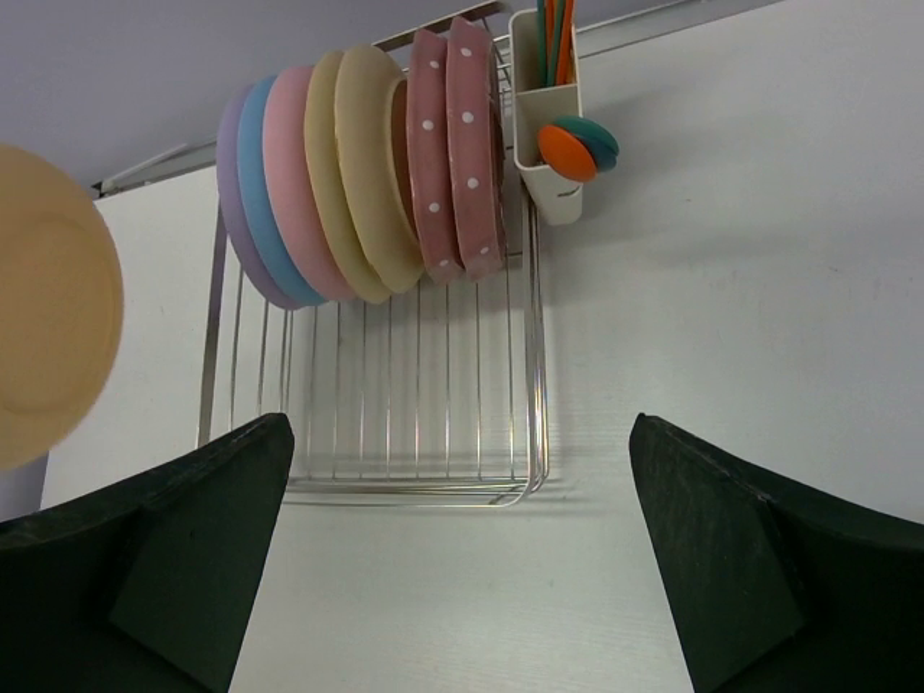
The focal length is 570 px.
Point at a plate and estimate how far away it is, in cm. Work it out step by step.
Pixel: (338, 227)
Endpoints: (316, 64), (361, 297)
Span in the image = √((361 − 316)² + (297 − 64)²) = 237 px
True span ≈ 17.0 cm
Depth = focal length × true span / span in the image = 570 × 17.0 / 237 = 40.9 cm
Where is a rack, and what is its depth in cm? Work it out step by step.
Pixel: (412, 397)
Endpoints: (206, 347), (543, 334)
Span in the image = √((543 − 206)² + (347 − 334)²) = 337 px
True span ≈ 30.5 cm
Depth = focal length × true span / span in the image = 570 × 30.5 / 337 = 51.6 cm
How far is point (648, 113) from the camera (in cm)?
49.8
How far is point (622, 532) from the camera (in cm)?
43.7
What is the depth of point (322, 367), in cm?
58.9
